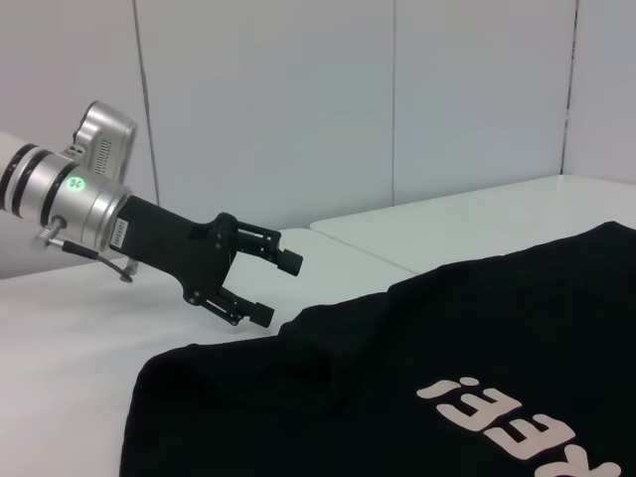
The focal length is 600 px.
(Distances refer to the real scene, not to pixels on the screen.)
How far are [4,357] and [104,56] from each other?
15.49 inches

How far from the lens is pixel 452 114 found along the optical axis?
3.432 feet

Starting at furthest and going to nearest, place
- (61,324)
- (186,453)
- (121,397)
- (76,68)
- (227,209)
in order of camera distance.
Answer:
(227,209) → (76,68) → (61,324) → (121,397) → (186,453)

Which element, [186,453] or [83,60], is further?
[83,60]

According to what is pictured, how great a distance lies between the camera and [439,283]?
638 mm

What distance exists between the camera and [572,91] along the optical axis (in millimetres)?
1162

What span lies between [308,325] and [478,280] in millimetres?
218

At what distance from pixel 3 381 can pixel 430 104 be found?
2.513 feet

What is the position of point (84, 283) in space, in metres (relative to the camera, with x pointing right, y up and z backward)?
(-0.278, -0.051, -0.703)

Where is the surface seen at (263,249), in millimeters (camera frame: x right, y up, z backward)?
(-53, -9, -525)

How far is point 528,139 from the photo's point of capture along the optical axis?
1150mm

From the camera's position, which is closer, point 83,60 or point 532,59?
point 83,60

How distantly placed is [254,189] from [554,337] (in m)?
0.50

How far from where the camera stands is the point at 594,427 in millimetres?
399

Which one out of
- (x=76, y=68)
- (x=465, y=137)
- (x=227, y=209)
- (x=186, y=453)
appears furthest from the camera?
(x=465, y=137)

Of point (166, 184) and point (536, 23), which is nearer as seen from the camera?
point (166, 184)

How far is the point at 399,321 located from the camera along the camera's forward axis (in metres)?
0.56

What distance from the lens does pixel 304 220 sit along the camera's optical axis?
0.95 meters

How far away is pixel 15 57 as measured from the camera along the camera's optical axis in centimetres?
69.9

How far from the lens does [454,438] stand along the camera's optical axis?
39.0cm

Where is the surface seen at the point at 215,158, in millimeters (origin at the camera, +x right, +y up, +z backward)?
(-154, 115, -850)

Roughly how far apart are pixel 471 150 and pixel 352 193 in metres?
0.26

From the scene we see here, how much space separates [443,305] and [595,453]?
233 mm
